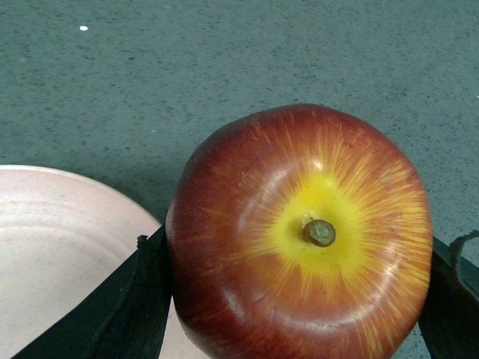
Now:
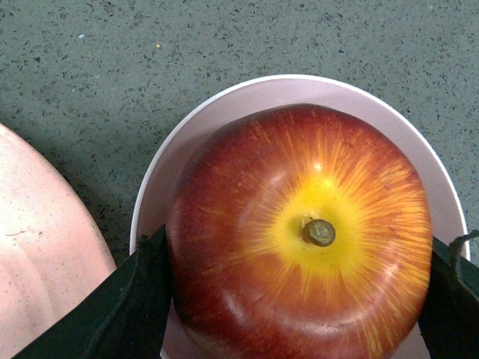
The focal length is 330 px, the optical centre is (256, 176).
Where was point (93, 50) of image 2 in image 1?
[163, 141]
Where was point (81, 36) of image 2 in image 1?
[154, 132]
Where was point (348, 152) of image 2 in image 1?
moved
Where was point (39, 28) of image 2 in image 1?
[129, 128]
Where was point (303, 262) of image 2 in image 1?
moved
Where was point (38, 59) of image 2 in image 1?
[129, 149]
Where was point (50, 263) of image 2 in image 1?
hidden
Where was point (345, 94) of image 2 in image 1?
hidden
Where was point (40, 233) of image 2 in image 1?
hidden
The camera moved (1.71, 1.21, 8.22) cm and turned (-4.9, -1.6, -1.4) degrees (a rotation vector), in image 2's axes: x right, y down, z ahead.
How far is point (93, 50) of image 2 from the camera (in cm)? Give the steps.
In image 1: (163, 141)
Lens distortion: small
Corrected for the turn = (163, 141) rotated by (4.9, 1.6, 1.4) degrees = (173, 110)
Shift in x = 173 - 93 = 80 px
Pixels from centre = 173 - 256 = -83 px
Depth = (focal length * move right - pixels from centre * move ahead) / shift = (330 * 1.71 - (-83) * 8.22) / 80 = (564.3 - (-682.26)) / 80 = 1246.56 / 80 = 15.6 cm
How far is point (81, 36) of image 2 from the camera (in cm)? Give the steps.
In image 1: (154, 132)
Lens distortion: small
Corrected for the turn = (154, 132) rotated by (4.9, 1.6, 1.4) degrees = (164, 101)
Shift in x = 164 - 81 = 83 px
Pixels from centre = 164 - 256 = -92 px
Depth = (focal length * move right - pixels from centre * move ahead) / shift = (330 * 1.71 - (-92) * 8.22) / 83 = (564.3 - (-756.24)) / 83 = 1320.54 / 83 = 15.9 cm
